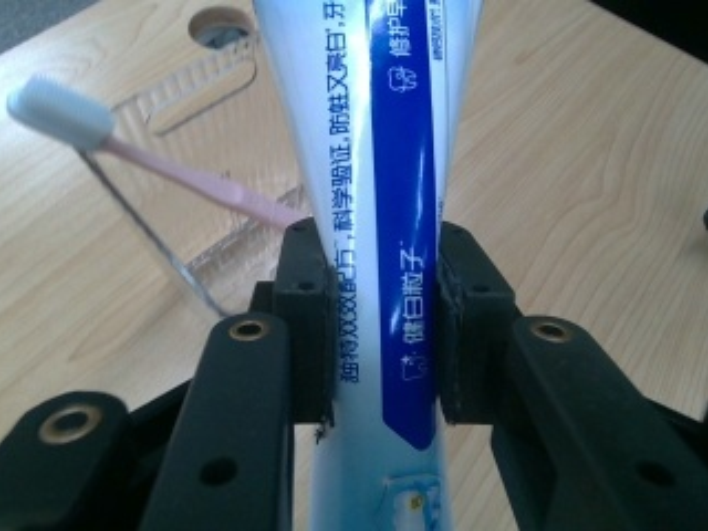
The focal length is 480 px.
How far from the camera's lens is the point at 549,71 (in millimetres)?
373

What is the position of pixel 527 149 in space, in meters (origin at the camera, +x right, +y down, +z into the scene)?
(0.120, -0.081, 0.335)

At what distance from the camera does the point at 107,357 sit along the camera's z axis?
24.2 cm

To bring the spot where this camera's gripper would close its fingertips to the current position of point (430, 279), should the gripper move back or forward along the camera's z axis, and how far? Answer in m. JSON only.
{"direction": "back", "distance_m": 0.018}

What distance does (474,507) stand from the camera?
23.1 cm

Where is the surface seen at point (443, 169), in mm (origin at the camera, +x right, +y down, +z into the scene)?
(17, -18, 91)

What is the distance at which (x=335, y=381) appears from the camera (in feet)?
0.29

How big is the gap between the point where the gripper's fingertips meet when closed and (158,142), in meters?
0.12

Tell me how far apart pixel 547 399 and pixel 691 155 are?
37.3 centimetres

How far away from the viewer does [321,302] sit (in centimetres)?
8.0

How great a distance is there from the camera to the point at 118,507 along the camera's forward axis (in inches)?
2.25

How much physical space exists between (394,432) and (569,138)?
322 mm

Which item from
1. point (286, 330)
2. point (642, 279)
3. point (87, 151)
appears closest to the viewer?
point (286, 330)

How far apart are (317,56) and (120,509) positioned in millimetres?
76

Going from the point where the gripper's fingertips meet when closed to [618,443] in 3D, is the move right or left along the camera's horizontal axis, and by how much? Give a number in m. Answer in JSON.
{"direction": "right", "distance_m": 0.028}

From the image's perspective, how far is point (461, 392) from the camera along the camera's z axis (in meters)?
0.08

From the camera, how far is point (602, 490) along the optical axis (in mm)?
50

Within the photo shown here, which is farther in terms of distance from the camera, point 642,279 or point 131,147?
point 642,279

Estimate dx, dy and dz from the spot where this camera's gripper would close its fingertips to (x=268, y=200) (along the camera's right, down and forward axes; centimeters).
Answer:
(-4.0, -2.4, 10.5)

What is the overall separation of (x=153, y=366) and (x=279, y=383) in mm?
205

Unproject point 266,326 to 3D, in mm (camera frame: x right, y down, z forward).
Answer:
(-14, 10, 76)

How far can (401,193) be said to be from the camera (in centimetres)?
8.7

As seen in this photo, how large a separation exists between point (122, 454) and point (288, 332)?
2.8 centimetres

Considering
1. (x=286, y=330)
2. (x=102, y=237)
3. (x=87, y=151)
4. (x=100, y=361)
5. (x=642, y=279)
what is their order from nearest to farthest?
(x=286, y=330) < (x=87, y=151) < (x=100, y=361) < (x=102, y=237) < (x=642, y=279)

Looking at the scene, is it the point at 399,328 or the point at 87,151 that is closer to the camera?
the point at 399,328

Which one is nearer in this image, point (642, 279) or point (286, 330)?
point (286, 330)
